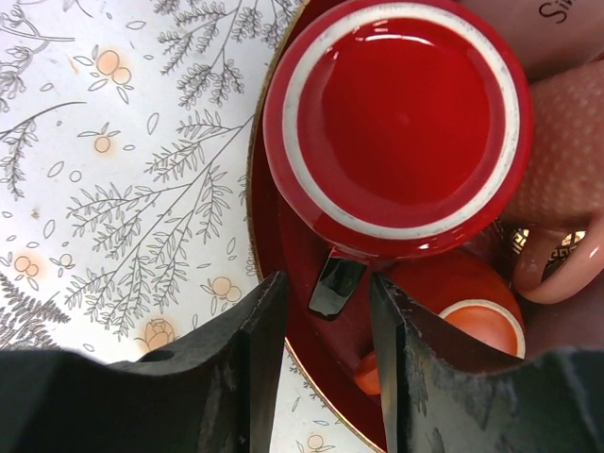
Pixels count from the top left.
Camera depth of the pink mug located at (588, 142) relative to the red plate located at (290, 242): closer.
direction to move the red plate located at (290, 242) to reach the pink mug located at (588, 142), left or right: right
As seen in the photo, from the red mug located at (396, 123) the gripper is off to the left.
